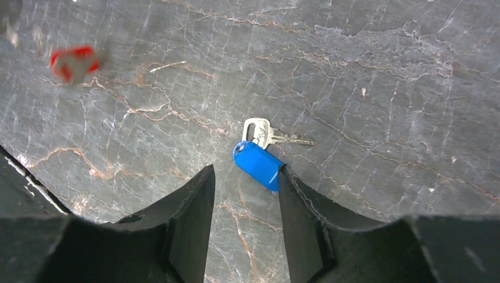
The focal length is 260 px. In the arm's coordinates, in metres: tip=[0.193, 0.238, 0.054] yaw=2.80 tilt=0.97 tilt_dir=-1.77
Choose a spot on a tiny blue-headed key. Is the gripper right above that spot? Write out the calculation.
Tiny blue-headed key: at (256, 161)
Where the gripper would land: (257, 168)
Offset right in the image: about -0.001 m
Offset up in the image: about 0.005 m
Image right, in the arm's axes = (cos(yaw), sin(yaw)) = (cos(2.80), sin(2.80)) = (-0.942, 0.335)
Image up, in the arm's axes = (-sin(yaw), cos(yaw)) = (-0.335, -0.942)
Move = offset right * image right + offset up * image up = -0.001 * (-0.942, 0.335) + 0.005 * (-0.335, -0.942) = (-0.001, -0.005) m
Goal = tip + move = (0.193, 0.238) + (-0.001, -0.005) = (0.192, 0.233) m
Length of the move = sqrt((-0.001)^2 + (-0.005)^2) = 0.005 m
Lined up (within 0.02 m)? 0.005 < 0.02, so yes
